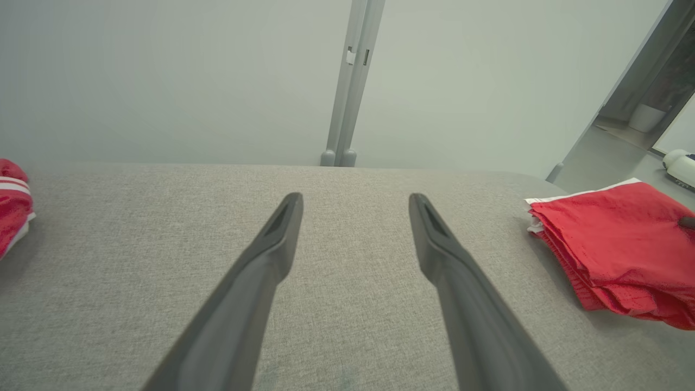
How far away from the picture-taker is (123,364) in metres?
0.14

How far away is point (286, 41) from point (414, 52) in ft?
0.95

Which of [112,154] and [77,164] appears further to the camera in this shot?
[112,154]

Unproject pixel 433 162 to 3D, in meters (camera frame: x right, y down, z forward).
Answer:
(0.268, -0.078, 0.823)

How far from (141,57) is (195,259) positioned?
0.45 meters

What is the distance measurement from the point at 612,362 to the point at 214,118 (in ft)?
2.23

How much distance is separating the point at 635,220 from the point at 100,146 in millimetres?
877

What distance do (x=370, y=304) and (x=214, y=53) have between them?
1.688 ft

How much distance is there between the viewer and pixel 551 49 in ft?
2.33

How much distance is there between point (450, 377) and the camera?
0.573 feet

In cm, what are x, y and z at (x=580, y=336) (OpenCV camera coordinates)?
(21.4, 13.8, 23.1)

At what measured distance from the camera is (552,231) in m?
0.30

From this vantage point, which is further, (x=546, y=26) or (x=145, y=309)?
(x=546, y=26)

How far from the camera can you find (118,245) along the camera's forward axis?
199 millimetres

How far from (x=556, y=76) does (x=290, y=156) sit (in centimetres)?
81.9

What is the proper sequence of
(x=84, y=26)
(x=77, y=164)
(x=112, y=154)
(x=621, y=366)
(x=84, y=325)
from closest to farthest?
(x=84, y=325), (x=621, y=366), (x=77, y=164), (x=84, y=26), (x=112, y=154)

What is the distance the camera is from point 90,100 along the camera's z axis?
461 mm

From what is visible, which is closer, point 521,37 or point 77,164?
point 77,164

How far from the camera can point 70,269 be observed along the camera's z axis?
0.573 feet

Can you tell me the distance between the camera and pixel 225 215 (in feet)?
0.82

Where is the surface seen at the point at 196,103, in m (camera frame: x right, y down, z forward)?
(-0.301, -0.167, 0.523)

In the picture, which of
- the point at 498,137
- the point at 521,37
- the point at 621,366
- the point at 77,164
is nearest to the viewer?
the point at 621,366

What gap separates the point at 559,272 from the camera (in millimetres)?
299
